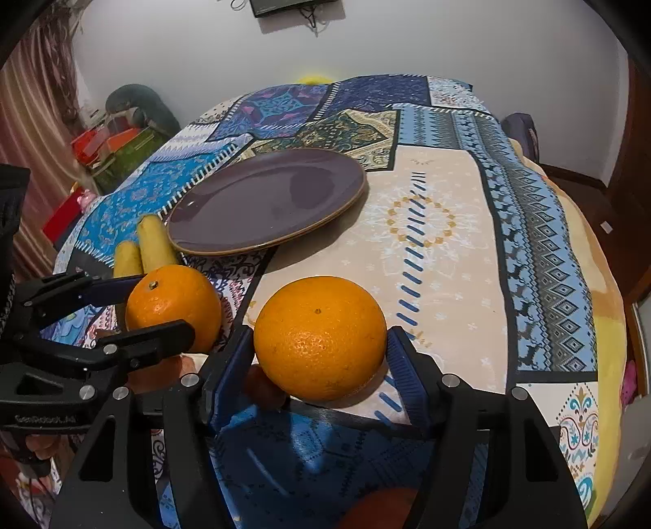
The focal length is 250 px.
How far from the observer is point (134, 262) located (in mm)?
190

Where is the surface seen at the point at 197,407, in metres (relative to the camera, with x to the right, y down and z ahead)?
(-0.038, 0.044, 0.065)

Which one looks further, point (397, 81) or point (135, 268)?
point (397, 81)

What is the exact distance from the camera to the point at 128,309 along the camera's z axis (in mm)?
125

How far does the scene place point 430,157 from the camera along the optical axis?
0.777 ft

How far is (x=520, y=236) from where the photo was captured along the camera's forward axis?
14.8 centimetres

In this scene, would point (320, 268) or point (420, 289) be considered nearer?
point (420, 289)

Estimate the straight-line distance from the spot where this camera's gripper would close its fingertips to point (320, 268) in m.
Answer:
0.056

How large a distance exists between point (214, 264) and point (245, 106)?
1.381 feet

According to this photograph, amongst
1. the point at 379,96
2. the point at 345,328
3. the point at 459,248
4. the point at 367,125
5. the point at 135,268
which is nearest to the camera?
the point at 345,328

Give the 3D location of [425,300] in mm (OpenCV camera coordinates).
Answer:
(65, 19, 141)

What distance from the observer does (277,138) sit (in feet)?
1.228

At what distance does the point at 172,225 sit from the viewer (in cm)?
20.9

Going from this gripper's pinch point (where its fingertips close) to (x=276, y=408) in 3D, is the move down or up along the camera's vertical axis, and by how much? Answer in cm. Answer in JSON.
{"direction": "down", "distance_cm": 3.7}

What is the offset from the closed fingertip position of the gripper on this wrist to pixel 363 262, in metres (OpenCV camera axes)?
(0.030, -0.041, 0.039)

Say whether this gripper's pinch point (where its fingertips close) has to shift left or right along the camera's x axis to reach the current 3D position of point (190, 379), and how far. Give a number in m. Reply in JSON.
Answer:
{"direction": "left", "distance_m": 0.045}

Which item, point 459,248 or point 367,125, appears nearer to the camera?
point 459,248

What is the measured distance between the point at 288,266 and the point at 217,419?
0.122 metres

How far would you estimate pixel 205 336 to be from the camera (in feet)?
0.434

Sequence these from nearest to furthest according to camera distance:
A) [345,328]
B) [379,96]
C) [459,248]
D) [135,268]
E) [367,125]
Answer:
[345,328], [459,248], [135,268], [367,125], [379,96]

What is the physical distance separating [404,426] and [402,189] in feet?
0.605

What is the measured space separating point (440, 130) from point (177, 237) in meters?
0.357

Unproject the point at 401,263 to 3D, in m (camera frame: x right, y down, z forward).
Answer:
(0.056, -0.004, 0.161)

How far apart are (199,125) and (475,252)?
0.571 metres

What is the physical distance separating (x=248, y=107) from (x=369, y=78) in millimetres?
271

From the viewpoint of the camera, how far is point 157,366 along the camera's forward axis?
10.6 centimetres

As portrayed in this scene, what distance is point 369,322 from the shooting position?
0.340 ft
